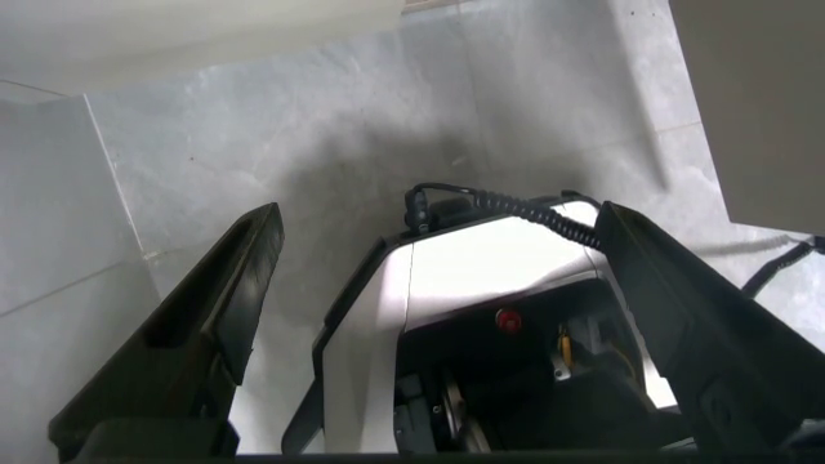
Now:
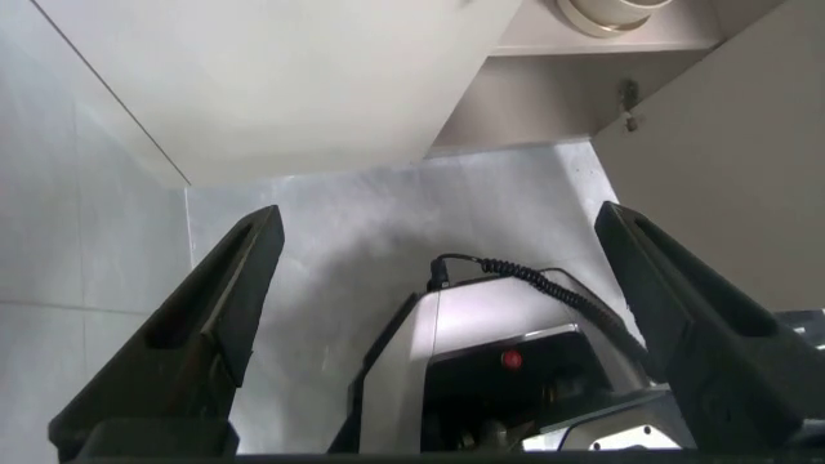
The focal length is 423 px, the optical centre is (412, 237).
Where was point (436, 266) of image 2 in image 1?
[411, 200]
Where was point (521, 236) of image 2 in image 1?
[542, 118]
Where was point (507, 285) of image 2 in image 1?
[506, 227]
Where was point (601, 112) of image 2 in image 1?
out of view
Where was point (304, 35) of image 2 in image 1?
out of view
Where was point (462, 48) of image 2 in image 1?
out of view
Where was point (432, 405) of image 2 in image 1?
[408, 367]
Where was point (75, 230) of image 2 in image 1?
out of view
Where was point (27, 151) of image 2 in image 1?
out of view
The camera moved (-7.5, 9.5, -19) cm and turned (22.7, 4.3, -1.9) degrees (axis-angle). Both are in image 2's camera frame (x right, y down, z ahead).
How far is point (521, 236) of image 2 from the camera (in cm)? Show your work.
In image 1: (542, 118)
Lens distortion: small
Without the rotation = (542, 118) rotated by (-22.7, -4.3, 1.9) degrees = (505, 293)
Parallax in y = 293 - 236 = 57 px
Pixels from centre = 293 - 237 = 56 px
Depth = (focal length * move down - pixels from centre * move ahead) / parallax = (423 * 9.5 - 56 * (-19)) / 57 = (4018.5 - (-1064)) / 57 = 5082.5 / 57 = 89.2 cm
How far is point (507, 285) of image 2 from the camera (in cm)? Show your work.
In image 1: (506, 227)
Lens distortion: small
Without the rotation = (506, 227) rotated by (-22.7, -4.3, 1.9) degrees = (476, 404)
Parallax in y = 404 - 285 = 119 px
Pixels from centre = 404 - 237 = 167 px
Depth = (focal length * move down - pixels from centre * move ahead) / parallax = (423 * 9.5 - 167 * (-19)) / 119 = (4018.5 - (-3173)) / 119 = 7191.5 / 119 = 60.4 cm
